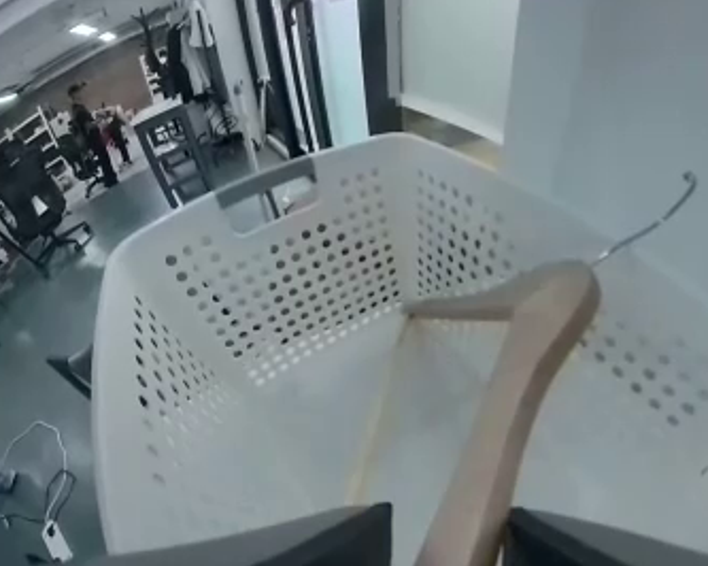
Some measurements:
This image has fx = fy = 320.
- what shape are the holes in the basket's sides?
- Small and round/oval
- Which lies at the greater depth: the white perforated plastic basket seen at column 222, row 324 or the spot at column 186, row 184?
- The spot at column 186, row 184
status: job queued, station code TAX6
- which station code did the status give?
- The station code is TAX6.
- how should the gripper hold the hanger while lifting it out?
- Firmly by the wooden arm, keeping the hook clear of the basket
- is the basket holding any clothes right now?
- No, there are no clothes visible in the basket.
